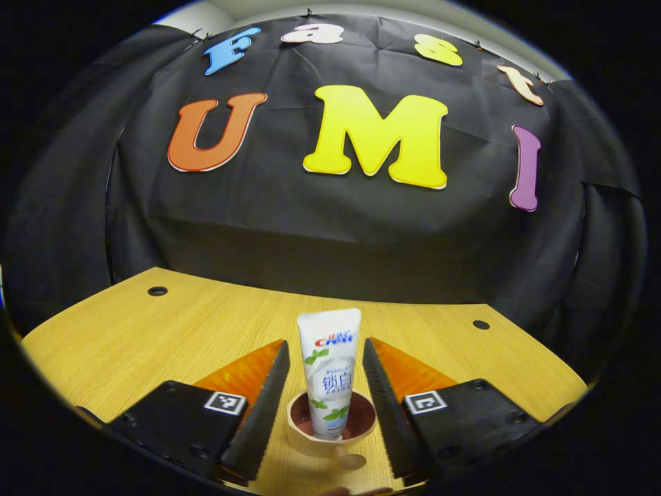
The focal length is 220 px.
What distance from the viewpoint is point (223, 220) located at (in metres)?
0.509

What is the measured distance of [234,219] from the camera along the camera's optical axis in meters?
0.510

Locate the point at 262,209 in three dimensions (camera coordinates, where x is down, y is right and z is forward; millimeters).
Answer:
(-107, -164, 508)

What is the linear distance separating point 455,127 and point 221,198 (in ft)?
2.245

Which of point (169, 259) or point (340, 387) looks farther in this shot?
point (169, 259)

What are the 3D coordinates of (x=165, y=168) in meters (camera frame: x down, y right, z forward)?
(-0.268, -0.482, 0.471)

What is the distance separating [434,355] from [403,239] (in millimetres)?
318

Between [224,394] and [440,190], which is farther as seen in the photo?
[440,190]

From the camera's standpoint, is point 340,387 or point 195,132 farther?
point 195,132

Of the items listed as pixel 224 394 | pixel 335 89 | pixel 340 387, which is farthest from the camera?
pixel 335 89

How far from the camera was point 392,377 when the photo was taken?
0.092 m

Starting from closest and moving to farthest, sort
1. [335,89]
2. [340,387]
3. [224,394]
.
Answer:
1. [224,394]
2. [340,387]
3. [335,89]

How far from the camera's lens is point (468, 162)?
0.485 m

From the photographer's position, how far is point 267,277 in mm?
544

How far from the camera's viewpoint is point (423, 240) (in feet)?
1.729

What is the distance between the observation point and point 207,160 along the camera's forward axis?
0.478m

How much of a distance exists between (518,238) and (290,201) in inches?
27.83

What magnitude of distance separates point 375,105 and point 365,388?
0.683 meters

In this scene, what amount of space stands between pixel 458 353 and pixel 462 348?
23 mm

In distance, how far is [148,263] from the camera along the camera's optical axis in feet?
1.733

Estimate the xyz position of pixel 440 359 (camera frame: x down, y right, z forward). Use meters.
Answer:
(0.226, 0.198, 0.314)

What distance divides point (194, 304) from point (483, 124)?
3.144 feet

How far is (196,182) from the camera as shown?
19.11 inches
